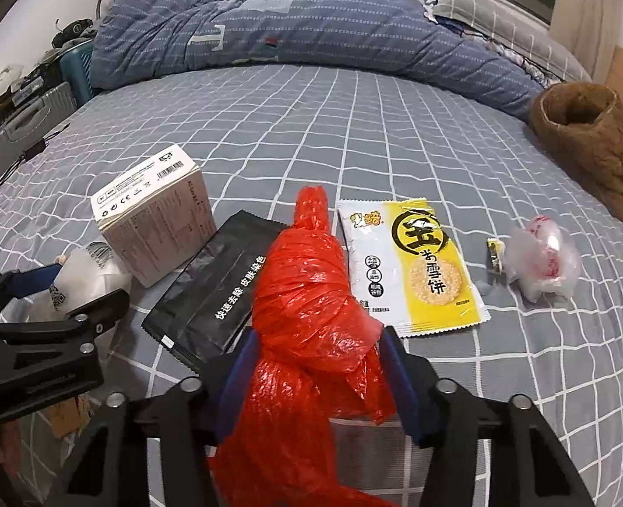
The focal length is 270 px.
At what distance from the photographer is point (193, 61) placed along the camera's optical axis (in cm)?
62.0

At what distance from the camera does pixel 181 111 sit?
396mm

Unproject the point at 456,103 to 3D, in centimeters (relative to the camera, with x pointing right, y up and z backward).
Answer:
(35.1, 37.6, -51.9)

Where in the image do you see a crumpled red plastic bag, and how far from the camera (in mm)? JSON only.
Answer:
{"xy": [310, 309], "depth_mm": 107}

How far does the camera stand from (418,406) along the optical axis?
0.064m

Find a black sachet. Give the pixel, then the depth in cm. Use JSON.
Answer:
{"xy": [210, 296], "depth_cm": 16.2}

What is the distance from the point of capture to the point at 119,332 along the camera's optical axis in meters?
0.144

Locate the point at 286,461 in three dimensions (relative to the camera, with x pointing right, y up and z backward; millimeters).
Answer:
(-10, -71, -73)

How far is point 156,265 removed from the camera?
159mm

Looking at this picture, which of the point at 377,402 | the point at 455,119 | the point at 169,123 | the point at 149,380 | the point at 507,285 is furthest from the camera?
the point at 455,119

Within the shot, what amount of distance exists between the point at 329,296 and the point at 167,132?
371 millimetres

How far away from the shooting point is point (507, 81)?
19.40 inches

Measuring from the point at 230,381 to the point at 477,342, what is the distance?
15.0 centimetres

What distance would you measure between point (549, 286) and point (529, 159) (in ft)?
1.220

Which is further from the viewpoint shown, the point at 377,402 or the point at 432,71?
the point at 432,71

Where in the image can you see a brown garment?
(599, 156)

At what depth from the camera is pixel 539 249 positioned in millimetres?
141

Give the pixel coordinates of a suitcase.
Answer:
[31,117]

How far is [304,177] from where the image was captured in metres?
0.245

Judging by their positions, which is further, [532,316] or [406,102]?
[406,102]

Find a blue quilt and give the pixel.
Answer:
(293, 30)

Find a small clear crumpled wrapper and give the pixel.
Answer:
(542,262)

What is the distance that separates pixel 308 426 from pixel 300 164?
0.234m
